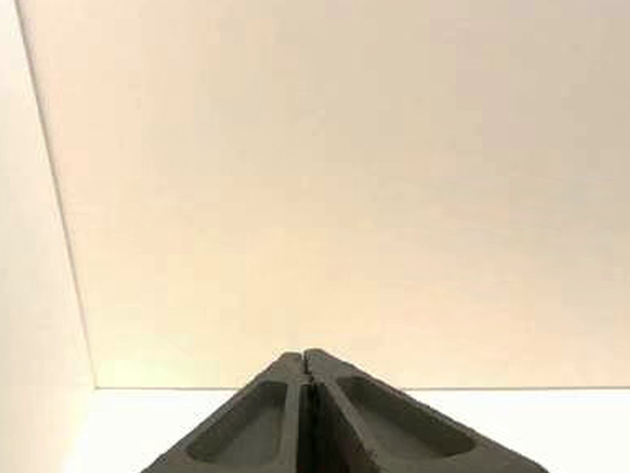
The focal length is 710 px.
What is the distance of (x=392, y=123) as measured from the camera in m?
0.572

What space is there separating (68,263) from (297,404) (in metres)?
0.568

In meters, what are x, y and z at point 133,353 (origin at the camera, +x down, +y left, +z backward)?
(0.115, 0.178, -0.679)

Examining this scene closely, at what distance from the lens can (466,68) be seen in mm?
553

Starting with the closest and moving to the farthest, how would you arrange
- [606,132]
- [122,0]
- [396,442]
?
[396,442] → [122,0] → [606,132]

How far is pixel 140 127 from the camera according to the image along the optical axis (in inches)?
22.58

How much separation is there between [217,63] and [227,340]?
26.2 cm

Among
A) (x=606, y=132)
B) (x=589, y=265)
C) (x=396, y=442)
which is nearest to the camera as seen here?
(x=396, y=442)

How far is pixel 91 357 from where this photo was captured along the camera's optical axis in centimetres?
68.1

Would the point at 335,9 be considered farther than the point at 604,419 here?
No

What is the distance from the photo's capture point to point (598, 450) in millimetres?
617

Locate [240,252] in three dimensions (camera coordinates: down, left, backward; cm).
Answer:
(1.4, 6.7, -62.5)

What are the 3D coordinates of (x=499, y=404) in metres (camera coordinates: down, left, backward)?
(0.157, -0.170, -0.671)

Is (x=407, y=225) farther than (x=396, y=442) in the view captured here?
Yes

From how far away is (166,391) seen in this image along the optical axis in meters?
0.696

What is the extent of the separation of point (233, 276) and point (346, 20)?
241 millimetres

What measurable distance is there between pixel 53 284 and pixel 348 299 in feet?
0.853

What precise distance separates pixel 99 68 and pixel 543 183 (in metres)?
0.368

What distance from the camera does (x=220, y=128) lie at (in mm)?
574

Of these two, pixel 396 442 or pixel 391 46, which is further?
pixel 391 46

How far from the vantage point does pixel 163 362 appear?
682mm

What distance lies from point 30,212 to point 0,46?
0.128m

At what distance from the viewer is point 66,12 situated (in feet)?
1.750
